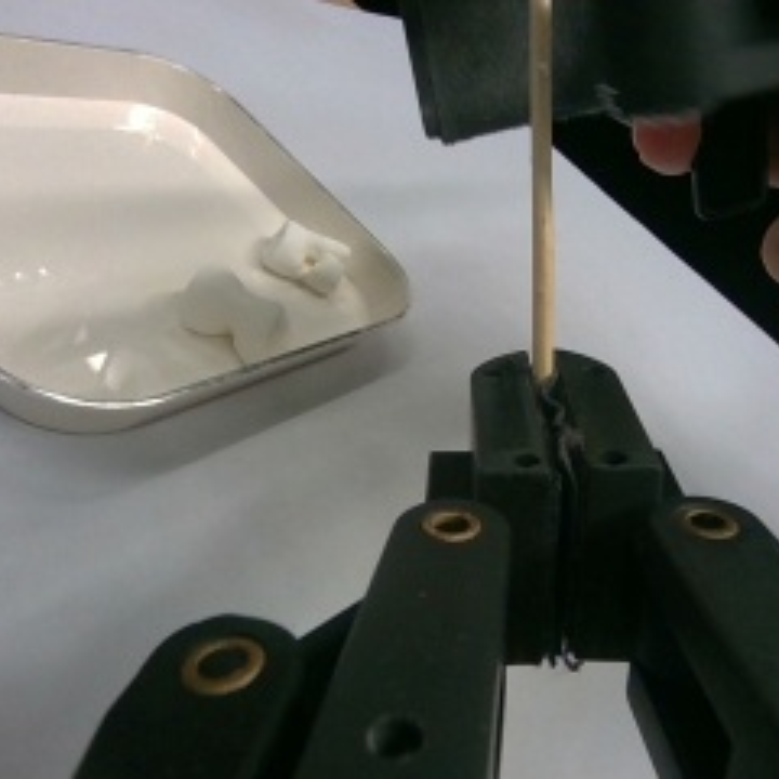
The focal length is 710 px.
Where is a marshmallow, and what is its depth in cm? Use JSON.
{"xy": [225, 309], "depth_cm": 22.3}
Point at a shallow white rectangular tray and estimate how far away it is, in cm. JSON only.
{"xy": [47, 170], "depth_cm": 22.4}
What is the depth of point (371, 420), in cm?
22.9
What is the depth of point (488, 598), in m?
0.06
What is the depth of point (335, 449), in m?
0.21
